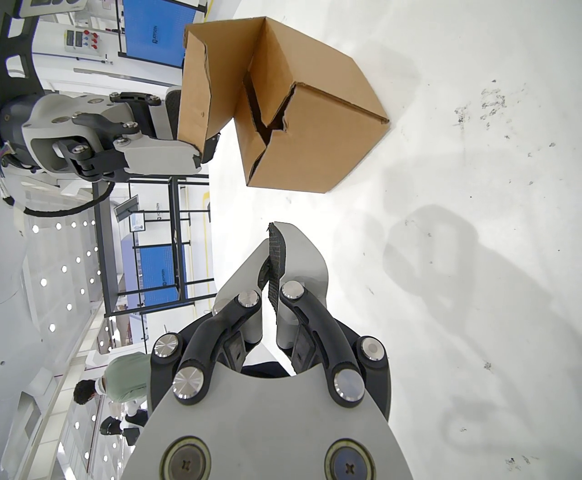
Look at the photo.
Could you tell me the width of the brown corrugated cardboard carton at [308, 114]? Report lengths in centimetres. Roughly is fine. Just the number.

13

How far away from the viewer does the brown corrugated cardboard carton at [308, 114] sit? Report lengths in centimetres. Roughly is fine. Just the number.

13

